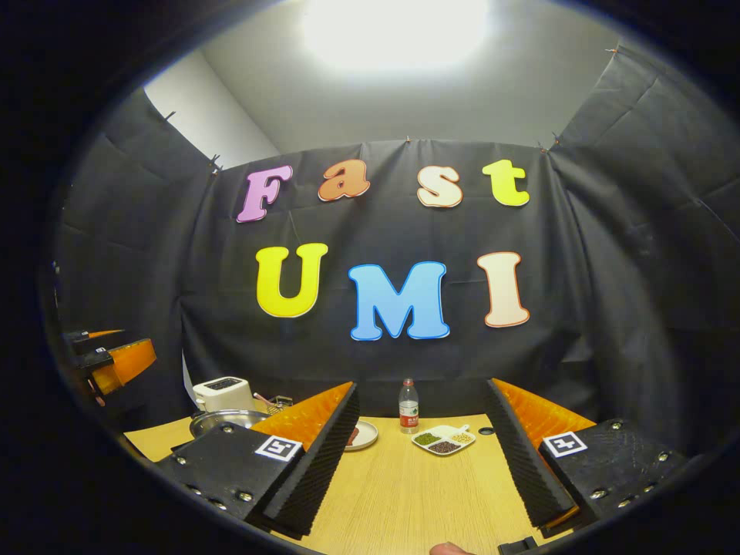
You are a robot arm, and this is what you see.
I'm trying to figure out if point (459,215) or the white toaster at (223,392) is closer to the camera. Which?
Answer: the white toaster at (223,392)
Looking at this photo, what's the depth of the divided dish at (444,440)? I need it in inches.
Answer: 21.4 in
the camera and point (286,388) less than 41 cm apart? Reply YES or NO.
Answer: NO
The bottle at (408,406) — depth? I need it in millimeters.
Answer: 652 mm
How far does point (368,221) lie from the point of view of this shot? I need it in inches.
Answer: 37.0 in
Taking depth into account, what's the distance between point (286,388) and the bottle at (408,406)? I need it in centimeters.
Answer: 50.9 cm
